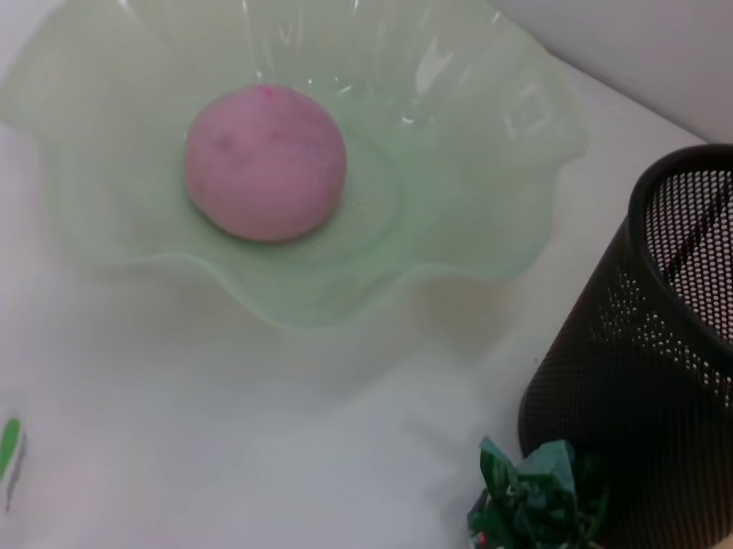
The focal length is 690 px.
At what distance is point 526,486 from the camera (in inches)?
7.82

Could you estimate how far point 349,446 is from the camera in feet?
0.777

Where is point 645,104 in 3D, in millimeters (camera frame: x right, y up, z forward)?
(155, 98, 401)

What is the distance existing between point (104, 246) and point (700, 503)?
225mm

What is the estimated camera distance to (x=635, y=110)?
0.389m

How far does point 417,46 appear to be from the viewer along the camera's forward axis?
1.085ft

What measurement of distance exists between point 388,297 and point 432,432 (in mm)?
61

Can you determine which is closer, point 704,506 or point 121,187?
point 704,506

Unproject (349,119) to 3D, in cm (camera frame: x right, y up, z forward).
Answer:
(-1.2, 7.7, 34.0)

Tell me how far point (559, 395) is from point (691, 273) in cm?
5.9

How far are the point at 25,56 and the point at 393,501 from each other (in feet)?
0.704

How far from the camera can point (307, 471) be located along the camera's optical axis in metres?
0.229

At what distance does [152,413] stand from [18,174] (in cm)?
13.5

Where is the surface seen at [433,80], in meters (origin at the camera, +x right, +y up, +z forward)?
(0.028, 0.093, 0.330)

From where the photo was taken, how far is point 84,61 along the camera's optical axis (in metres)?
0.286

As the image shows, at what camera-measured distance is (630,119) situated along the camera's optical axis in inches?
15.06

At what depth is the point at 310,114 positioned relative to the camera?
278 millimetres

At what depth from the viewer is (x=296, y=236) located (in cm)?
28.1

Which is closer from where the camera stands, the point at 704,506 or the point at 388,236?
the point at 704,506
